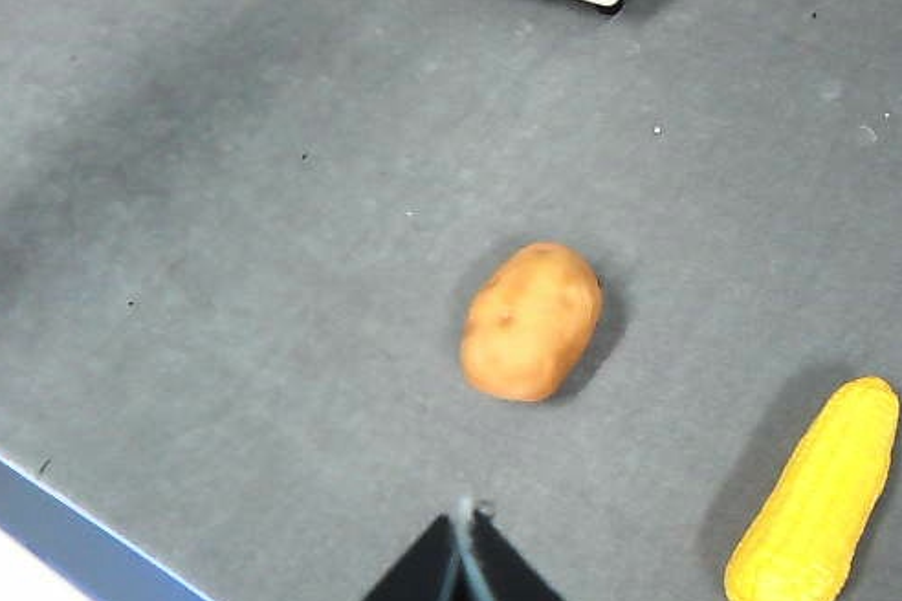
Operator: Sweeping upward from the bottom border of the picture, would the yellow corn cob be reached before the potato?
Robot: yes
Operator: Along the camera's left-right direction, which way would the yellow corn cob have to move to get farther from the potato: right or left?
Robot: right
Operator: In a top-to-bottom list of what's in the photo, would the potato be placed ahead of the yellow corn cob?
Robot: yes
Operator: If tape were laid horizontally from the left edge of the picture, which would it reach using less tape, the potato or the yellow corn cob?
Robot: the potato
